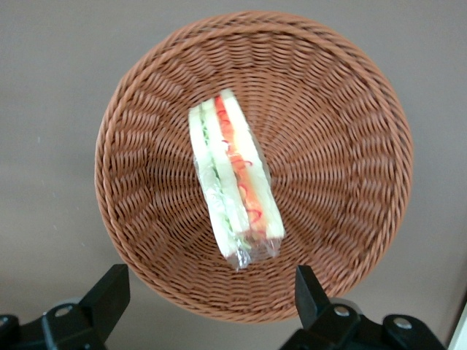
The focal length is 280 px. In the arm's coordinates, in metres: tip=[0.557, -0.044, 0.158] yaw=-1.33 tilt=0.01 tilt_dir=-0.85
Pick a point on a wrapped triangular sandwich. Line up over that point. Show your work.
Wrapped triangular sandwich: at (235, 189)
Going straight down, the gripper lands at: (216, 248)
Gap right in the picture: about 0.014 m
Gap up in the picture: about 0.037 m
Picture right, in the arm's axes = (cos(yaw), sin(yaw)) = (cos(-1.33), sin(-1.33)) = (0.238, -0.971)
Picture up, in the arm's axes = (-sin(yaw), cos(yaw)) = (0.971, 0.238)
Move = gap right * picture right + gap up * picture up = 0.014 * (0.238, -0.971) + 0.037 * (0.971, 0.238) = (0.039, -0.005) m
Target = tip + move = (0.557, -0.044) + (0.039, -0.005) = (0.596, -0.049) m
Distance to move = sqrt(0.039^2 + (-0.005)^2) = 0.039 m
Lined up before the move (within 0.02 m)? 0.039 >= 0.02, so no
